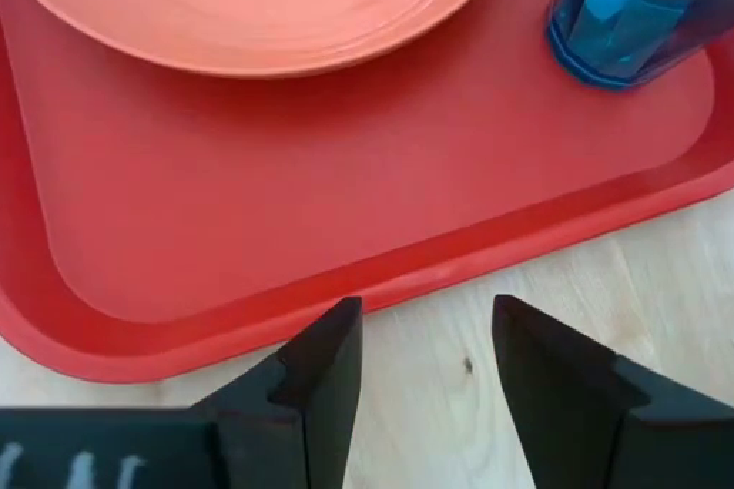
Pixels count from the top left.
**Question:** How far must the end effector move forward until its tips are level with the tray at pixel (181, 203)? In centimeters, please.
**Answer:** 8.9 cm.

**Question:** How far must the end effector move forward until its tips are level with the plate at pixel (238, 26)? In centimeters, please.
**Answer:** 12.2 cm.

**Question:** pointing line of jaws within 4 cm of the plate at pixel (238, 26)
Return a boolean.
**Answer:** False

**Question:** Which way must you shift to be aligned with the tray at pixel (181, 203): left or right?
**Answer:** Left.

